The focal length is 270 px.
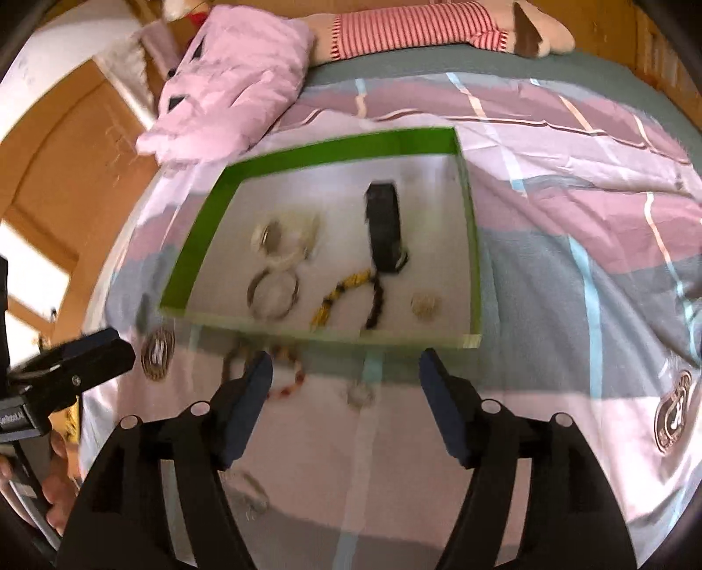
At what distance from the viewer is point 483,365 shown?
181mm

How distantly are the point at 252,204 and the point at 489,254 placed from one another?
0.970 ft

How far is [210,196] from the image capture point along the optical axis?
27.6cm

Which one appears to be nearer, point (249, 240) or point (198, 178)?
point (249, 240)

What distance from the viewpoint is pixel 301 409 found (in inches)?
8.15

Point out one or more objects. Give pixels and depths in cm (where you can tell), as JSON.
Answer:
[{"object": "brown bead necklace", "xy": [300, 376]}, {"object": "yellow-and-dark bead bracelet", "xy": [346, 293]}, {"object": "silver chain bracelet", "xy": [252, 490]}, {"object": "small gold brooch", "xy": [424, 304], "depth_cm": 21.7}, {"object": "striped plush toy", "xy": [430, 26]}, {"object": "metal bangle", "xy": [272, 292]}]

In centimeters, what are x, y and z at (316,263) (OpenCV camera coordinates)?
(-3.1, -2.2, 26.8)

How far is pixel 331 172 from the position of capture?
291 mm

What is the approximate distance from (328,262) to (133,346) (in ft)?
0.98

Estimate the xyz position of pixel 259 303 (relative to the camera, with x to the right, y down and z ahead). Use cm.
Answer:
(-9.0, 1.8, 26.7)

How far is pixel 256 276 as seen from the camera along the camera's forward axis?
11.13 inches

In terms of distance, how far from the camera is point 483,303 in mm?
202

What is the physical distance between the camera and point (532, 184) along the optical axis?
9.10 inches

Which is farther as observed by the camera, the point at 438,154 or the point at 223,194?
the point at 223,194

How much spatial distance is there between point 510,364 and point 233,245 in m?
0.32

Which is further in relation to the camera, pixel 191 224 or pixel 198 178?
pixel 198 178

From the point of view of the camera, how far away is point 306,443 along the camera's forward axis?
0.19 m

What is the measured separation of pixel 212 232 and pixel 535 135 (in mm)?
454
